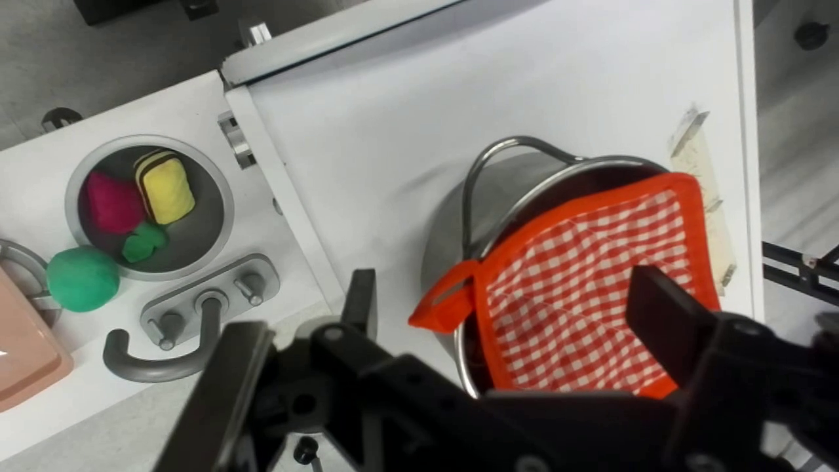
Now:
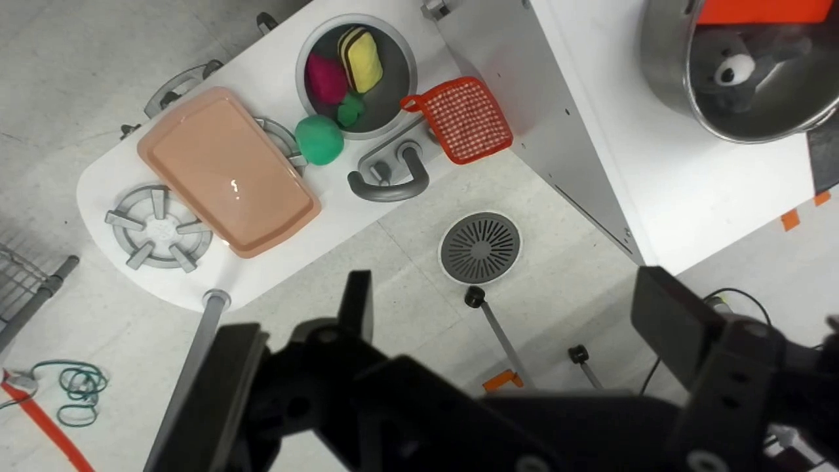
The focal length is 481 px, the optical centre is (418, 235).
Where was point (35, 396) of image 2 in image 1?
out of view
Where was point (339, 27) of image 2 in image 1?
[137, 147]
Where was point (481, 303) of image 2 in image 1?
[312, 458]
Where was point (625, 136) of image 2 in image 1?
hidden
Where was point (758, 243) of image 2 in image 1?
hidden
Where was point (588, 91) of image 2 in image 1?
hidden
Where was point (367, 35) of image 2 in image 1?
[174, 162]
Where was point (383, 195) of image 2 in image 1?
[145, 374]
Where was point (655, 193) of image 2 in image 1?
hidden
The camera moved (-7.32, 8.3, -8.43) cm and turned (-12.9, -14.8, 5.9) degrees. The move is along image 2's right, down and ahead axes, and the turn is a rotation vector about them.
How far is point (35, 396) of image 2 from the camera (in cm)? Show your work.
Same point in image 1: out of view, so can't triangulate
Depth by eye: about 137.2 cm
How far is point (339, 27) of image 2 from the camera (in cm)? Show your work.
Same point in image 1: (137, 147)
Lens distortion: small
Without the rotation = (137, 147) rotated by (12.9, 14.8, -5.9) degrees = (262, 67)
Shift in x = 262 - 339 = -77 px
Pixels from centre = 262 - 418 = -156 px
Depth = (focal length * move right - pixels from centre * move ahead) / shift = (481 * (-7.32) - (-156) * (-8.43)) / (-77) = (-3520.92 - 1315.08) / (-77) = -4836 / (-77) = 62.8 cm
